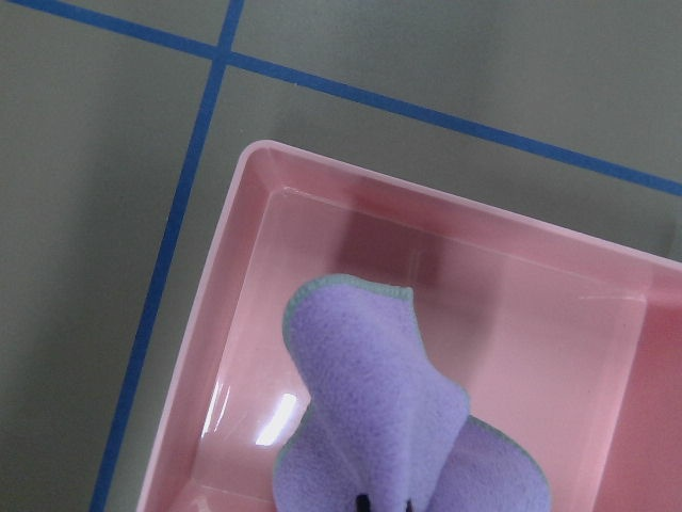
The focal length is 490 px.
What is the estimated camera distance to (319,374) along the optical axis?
6.79 inches

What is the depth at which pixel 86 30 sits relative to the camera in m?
0.351

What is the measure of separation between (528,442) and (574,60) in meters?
0.294

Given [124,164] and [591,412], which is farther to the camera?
[591,412]

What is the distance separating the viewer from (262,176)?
306mm

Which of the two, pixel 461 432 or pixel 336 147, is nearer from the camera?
pixel 461 432

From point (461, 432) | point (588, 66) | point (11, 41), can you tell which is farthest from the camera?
point (588, 66)

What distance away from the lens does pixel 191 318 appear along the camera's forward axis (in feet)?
0.827

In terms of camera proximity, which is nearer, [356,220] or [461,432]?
[461,432]

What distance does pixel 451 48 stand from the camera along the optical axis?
37.1 centimetres

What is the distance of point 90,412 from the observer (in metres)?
0.349

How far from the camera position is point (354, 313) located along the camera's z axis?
180 millimetres

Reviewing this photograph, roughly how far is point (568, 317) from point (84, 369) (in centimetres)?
35.7

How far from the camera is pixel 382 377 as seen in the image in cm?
16.1

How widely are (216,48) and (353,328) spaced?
0.889 ft

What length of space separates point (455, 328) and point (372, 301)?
194mm

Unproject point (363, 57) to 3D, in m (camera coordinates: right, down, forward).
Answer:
(0.016, -0.146, 0.366)

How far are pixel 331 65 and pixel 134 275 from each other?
0.209 metres

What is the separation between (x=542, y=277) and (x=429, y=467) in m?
0.257

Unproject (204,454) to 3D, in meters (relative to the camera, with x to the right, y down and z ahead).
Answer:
(-0.099, 0.144, 0.353)

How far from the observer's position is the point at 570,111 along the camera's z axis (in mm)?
378

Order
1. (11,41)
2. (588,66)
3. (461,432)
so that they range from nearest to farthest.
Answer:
(461,432) → (11,41) → (588,66)

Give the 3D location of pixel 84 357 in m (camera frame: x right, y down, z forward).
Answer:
(-0.182, 0.073, 0.349)
